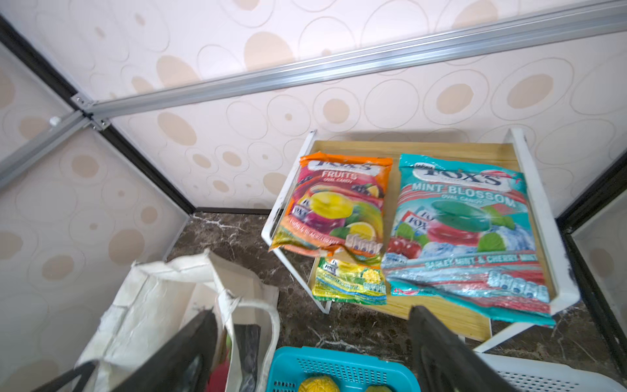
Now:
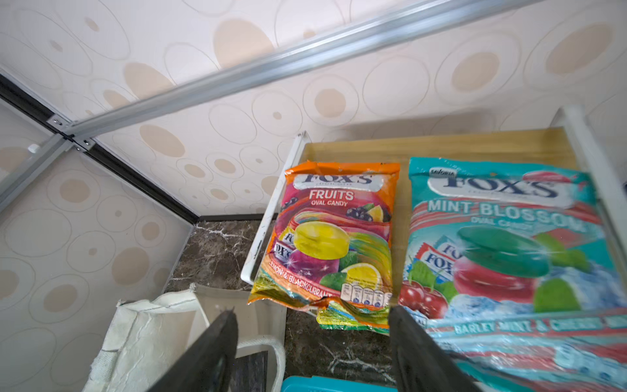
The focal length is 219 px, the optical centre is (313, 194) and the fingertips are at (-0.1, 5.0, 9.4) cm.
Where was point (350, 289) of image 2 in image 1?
[353, 239]
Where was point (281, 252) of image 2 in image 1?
[299, 212]
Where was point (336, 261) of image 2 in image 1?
[343, 219]
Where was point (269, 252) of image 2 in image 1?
[288, 214]
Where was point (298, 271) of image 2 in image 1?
[313, 226]
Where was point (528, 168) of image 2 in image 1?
[485, 168]
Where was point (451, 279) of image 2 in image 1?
[425, 232]
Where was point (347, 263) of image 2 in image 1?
[351, 221]
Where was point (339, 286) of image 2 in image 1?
[344, 236]
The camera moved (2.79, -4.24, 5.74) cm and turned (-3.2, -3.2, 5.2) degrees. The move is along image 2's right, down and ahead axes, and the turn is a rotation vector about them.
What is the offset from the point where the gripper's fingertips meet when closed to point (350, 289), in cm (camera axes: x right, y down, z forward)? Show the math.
In image 1: (353, 239)
Lens distortion: small
Corrected for the turn = (353, 239) rotated by (3.2, 3.2, -5.2) degrees = (369, 223)
Shift in y = 223 - 289 = -66 px
Pixels from centre = 223 - 194 = 29 px
Depth = (focal length * move down - pixels from centre * move ahead) / shift = (219 * (-4.24) - 29 * 5.74) / (-66) = (-928.56 - 166.46) / (-66) = -1095.02 / (-66) = 16.6 cm
Right of the camera ~ 2.9 cm
Down from the camera ~ 6.8 cm
Offset = (right, down, depth) - fingertips = (2.9, 6.8, 16.6) - (-0.1, 5.0, 9.4) = (3.0, 1.8, 7.2) cm
Would closing now pinch that exact spot? no
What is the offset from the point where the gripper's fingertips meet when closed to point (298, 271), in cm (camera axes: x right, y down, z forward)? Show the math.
In image 1: (313, 226)
Lens distortion: small
Corrected for the turn = (313, 226) rotated by (3.2, 3.2, -5.2) degrees = (328, 213)
Shift in y = 213 - 271 = -58 px
Pixels from centre = 213 - 194 = 19 px
Depth = (focal length * move down - pixels from centre * move ahead) / shift = (219 * (-4.24) - 19 * 5.74) / (-58) = (-928.56 - 109.06) / (-58) = -1037.62 / (-58) = 17.9 cm
Right of the camera ~ -1.2 cm
Down from the camera ~ 5.9 cm
Offset = (right, down, depth) - fingertips = (-1.2, 5.9, 17.9) - (-0.1, 5.0, 9.4) = (-1.1, 0.9, 8.5) cm
Would closing now pinch that exact spot? no
